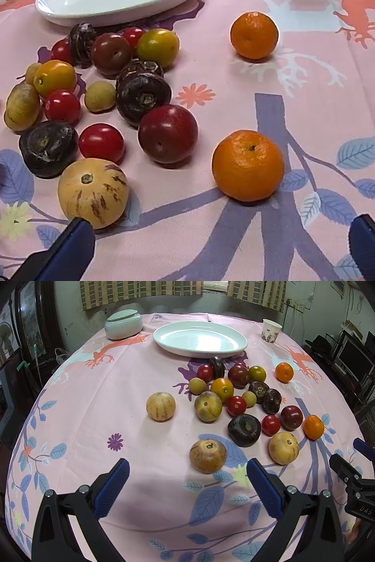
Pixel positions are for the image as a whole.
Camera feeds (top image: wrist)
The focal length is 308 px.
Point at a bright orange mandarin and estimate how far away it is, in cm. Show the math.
Location: (248, 165)
Edges: (214, 150), (280, 183)
Span in pixels = sqrt((280 - 214)**2 + (183 - 150)**2) = 74 px
True span ~ 4.4 cm
Distance = focal length * true span / span in pixels = 308 * 4.4 / 74 = 18.3 cm
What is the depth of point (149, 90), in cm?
22.4
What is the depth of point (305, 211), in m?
0.185
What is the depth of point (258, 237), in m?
0.175
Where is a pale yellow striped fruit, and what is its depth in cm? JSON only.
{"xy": [93, 186], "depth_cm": 16.3}
